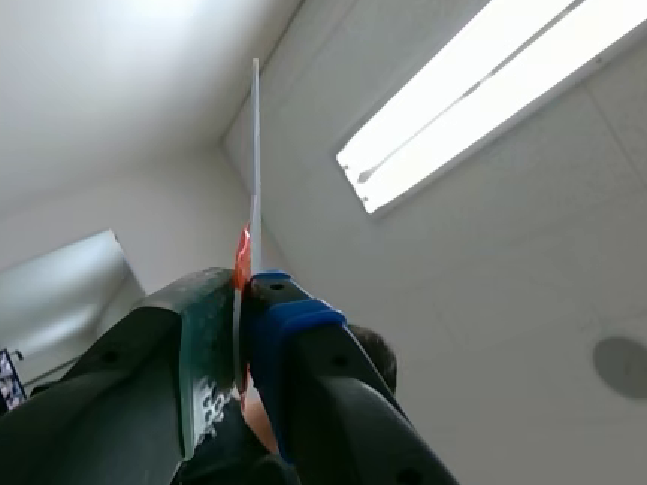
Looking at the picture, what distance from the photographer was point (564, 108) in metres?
1.32

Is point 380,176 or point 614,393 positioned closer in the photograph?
point 614,393

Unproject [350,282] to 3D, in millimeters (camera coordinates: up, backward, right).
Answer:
(-159, -2293, 103)

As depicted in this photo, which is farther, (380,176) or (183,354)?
(380,176)

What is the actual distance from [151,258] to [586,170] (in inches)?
69.64

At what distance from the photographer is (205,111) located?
7.490ft

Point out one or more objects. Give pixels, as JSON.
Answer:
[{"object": "thin pale strip", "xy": [256, 160]}]

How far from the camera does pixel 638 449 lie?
150.6 cm

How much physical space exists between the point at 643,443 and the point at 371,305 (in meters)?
1.02

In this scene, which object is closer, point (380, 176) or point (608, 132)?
point (608, 132)

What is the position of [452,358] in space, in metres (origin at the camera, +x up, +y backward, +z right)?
(-0.393, -1.967, 0.430)

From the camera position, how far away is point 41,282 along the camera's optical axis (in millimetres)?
2427

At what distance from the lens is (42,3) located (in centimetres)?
133.9

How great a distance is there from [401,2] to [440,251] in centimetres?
71.6

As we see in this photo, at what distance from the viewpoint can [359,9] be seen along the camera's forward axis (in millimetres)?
1678

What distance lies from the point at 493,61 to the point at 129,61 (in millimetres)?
1027

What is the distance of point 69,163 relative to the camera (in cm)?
214.1

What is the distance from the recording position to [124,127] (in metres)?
2.08
